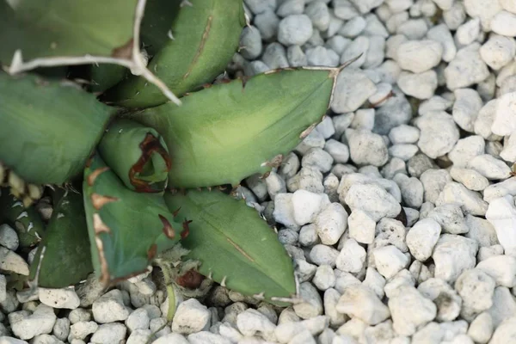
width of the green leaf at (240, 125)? approximately 3.8 centimeters
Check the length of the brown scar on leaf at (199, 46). approximately 2.7 centimeters
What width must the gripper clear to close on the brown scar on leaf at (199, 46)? approximately 0.2 centimeters
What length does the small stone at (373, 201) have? approximately 2.3 centimeters
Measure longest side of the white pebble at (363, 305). approximately 1.9 centimeters
